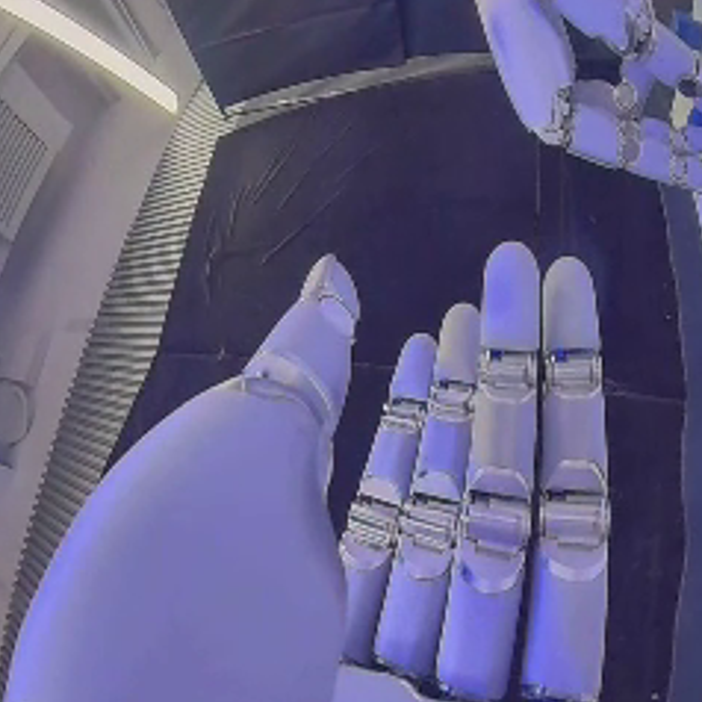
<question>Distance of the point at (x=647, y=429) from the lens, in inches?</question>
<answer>It's roughly 24.3 inches from the lens.</answer>
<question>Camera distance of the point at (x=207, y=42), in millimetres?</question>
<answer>1184 millimetres, roughly.</answer>
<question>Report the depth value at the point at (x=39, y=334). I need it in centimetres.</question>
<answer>Depth: 139.8 centimetres.</answer>
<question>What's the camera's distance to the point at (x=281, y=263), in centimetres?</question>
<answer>It's 106.5 centimetres away.</answer>
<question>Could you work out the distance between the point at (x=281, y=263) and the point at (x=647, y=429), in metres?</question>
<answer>The distance is about 0.891 metres.</answer>
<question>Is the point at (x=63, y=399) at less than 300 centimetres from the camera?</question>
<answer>yes</answer>
